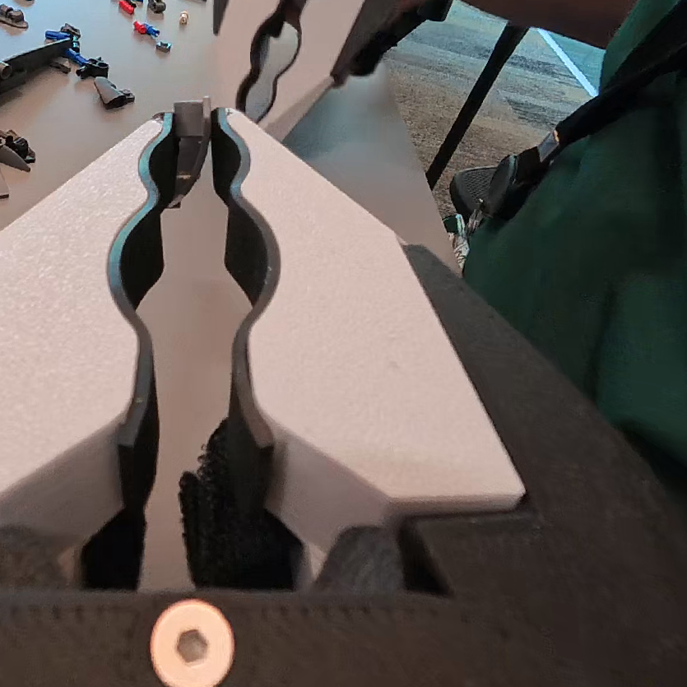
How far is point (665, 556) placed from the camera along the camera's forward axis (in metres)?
0.072

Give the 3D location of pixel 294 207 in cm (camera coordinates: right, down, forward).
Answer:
(-0.8, -2.1, 10.1)

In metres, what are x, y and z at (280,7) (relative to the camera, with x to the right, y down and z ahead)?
(-0.029, -0.162, 0.296)

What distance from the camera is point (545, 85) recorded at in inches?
104.89

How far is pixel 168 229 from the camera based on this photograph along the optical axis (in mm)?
286

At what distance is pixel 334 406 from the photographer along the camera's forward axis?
3.02 inches

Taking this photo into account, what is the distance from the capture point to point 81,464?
0.068 m

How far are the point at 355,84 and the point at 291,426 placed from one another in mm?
422

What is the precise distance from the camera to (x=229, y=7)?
295 millimetres

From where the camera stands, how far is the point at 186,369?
0.803 feet

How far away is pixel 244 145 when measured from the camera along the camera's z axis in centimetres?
11.3

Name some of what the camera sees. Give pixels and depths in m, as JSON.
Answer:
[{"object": "long dark beam", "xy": [16, 73], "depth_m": 0.305}]
